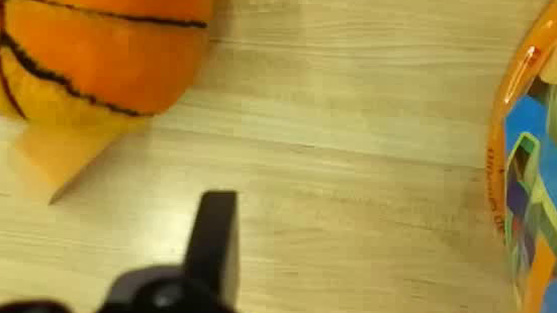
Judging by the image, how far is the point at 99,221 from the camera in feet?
1.565

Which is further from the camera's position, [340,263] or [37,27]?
[340,263]

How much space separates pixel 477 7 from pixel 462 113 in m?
0.059

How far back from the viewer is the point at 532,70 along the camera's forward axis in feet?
1.175

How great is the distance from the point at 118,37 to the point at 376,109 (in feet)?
0.506

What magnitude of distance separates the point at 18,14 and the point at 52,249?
8.39 inches

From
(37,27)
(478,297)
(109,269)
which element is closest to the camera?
(37,27)

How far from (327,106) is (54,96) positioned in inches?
6.01

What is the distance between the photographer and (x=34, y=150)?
0.407m

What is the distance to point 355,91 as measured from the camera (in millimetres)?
412

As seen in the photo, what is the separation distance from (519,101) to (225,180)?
0.182 metres

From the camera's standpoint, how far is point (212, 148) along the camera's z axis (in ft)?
1.451

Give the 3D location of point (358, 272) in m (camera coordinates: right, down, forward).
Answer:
(0.049, 0.071, 0.453)

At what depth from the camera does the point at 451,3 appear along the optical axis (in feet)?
1.260

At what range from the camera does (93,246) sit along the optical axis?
48.5 cm

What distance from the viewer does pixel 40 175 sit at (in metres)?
0.409

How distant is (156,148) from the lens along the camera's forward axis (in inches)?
17.71

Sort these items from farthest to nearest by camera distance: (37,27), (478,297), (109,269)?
(109,269), (478,297), (37,27)

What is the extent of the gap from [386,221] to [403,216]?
0.035ft

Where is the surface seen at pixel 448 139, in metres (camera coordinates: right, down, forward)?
(0.095, -0.009, 0.411)

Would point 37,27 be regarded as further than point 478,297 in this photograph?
No

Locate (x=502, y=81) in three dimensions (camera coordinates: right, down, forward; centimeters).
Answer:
(12.0, -4.0, 39.1)
